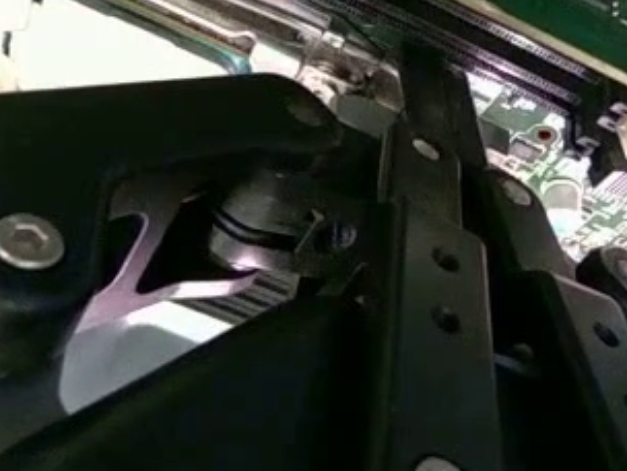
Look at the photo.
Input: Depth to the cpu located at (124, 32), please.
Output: Roughly 15.4 centimeters from the viewpoint.
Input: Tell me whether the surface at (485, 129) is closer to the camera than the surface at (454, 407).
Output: no
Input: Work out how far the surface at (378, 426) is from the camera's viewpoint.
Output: About 7.0 centimeters.
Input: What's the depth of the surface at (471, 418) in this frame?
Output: It's roughly 7.5 centimeters from the lens.
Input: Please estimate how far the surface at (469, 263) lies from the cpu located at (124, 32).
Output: My estimate is 9.0 centimeters.
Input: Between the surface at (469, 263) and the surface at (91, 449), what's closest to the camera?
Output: Pretty sure it's the surface at (91, 449).
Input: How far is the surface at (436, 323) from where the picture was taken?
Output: Estimated at 8.4 centimeters.
